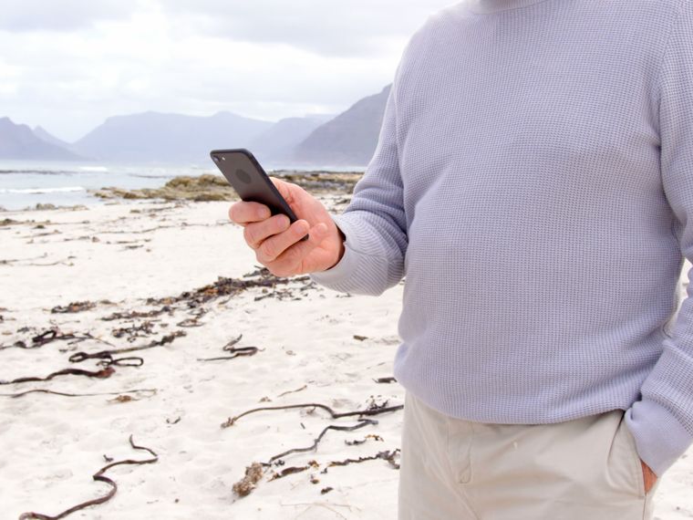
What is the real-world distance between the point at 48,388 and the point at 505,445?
4.17m

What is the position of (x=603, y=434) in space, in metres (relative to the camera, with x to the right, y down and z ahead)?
(0.48, 0.33, 1.29)

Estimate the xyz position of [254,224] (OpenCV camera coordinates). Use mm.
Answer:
(-193, -74, 1466)

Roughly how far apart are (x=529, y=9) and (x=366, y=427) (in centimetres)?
281

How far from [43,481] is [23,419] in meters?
0.95

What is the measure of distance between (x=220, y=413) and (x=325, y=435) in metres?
0.83

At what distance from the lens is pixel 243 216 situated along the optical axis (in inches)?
56.8

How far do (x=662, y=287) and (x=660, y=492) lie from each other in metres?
1.95

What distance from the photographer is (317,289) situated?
739 cm

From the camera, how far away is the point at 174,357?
5.45 m

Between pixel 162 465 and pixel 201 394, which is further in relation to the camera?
pixel 201 394

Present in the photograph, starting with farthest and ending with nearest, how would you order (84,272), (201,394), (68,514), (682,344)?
(84,272), (201,394), (68,514), (682,344)

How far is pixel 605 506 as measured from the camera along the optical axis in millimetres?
1276

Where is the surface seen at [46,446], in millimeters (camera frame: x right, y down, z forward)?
(-1644, 1024, 3854)

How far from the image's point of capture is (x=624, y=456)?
50.0 inches

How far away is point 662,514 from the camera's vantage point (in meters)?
2.71

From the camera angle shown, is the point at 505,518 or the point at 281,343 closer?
the point at 505,518

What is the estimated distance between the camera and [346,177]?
48510mm

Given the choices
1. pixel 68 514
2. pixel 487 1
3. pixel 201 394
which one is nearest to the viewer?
pixel 487 1

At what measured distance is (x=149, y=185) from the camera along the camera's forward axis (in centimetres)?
4499

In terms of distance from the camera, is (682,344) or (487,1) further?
(487,1)

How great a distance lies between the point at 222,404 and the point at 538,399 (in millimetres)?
3341

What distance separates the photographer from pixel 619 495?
4.18 feet
